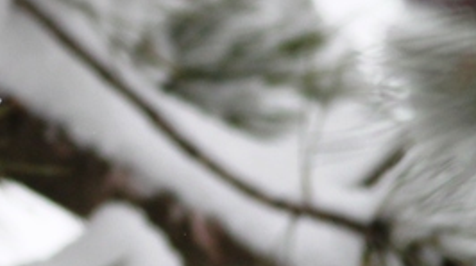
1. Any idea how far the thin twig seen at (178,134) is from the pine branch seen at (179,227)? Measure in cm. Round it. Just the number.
15
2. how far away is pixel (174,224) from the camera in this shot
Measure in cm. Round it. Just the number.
184
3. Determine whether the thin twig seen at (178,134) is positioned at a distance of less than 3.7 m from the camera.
Yes
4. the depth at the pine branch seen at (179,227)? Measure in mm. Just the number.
1840
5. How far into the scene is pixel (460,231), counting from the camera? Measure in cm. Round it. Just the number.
168
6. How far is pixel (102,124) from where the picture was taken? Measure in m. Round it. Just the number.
1.80
